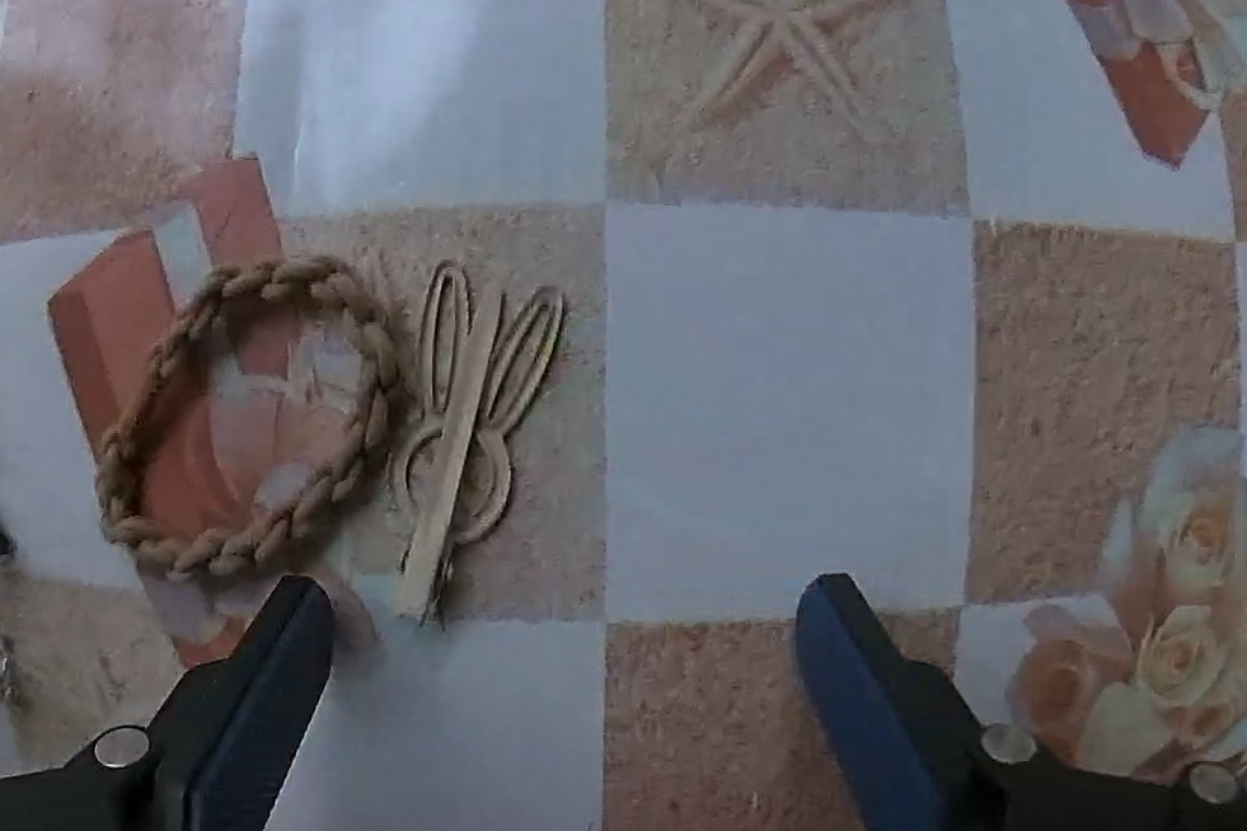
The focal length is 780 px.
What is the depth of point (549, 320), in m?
0.123
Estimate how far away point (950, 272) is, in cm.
11.8
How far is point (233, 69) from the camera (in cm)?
12.4
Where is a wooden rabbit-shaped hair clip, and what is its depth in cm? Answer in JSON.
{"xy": [479, 384], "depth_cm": 12.2}
